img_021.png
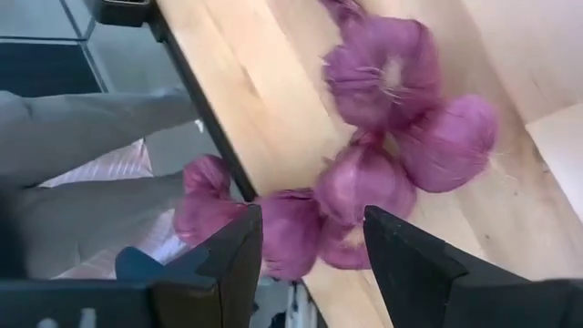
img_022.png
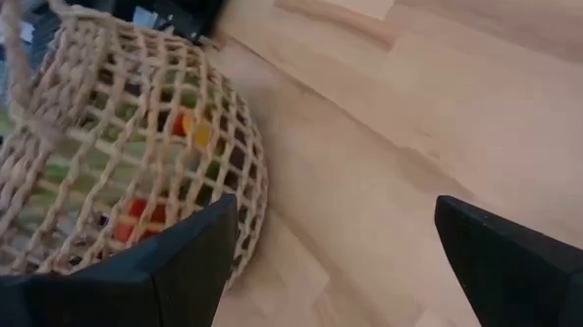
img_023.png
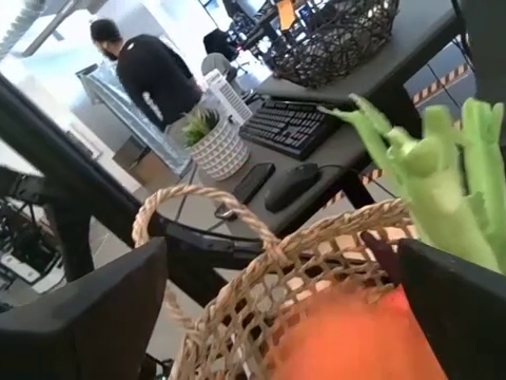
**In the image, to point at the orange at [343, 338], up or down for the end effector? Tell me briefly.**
Should be down.

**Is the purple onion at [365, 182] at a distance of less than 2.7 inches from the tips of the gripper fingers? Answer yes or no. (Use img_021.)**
yes

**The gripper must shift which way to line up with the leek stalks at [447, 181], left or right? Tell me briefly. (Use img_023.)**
My answer: right.

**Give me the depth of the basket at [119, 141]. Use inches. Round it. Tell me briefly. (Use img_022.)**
About 10 inches from the camera.

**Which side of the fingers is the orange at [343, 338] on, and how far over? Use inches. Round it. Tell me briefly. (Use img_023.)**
3 inches to the right or so.

